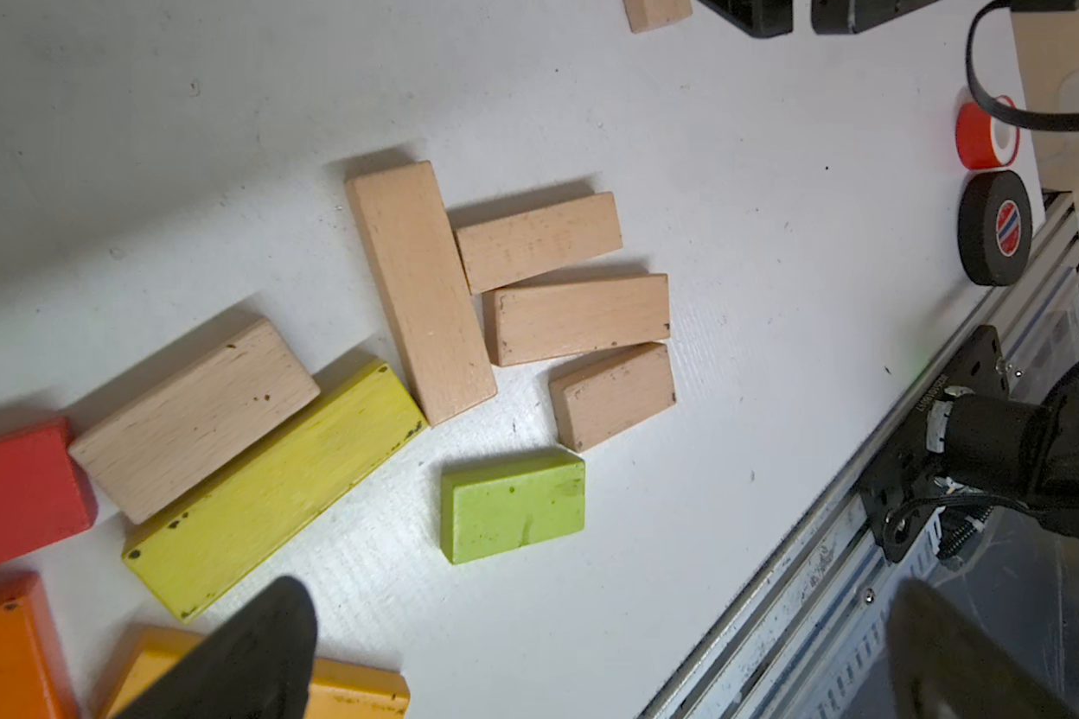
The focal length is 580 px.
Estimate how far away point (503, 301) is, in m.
0.231
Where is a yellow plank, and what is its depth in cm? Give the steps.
Location: (197, 548)
Opposite edges: (246, 451), (306, 525)
Size in the image = sqrt((306 - 246)**2 + (525 - 451)**2) = 95 px
Real size ~ 3.0 cm
Depth = focal length * real size / size in the image = 580 * 3.0 / 95 = 18.3 cm
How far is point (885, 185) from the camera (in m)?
0.396
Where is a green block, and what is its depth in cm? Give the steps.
Location: (514, 505)
Opposite edges: (442, 520), (585, 490)
Size in the image = sqrt((585 - 442)**2 + (520 - 490)**2) = 146 px
Real size ~ 6.1 cm
Depth = focal length * real size / size in the image = 580 * 6.1 / 146 = 24.2 cm
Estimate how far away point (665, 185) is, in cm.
29.0
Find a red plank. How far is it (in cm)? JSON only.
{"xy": [25, 505], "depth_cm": 15.5}
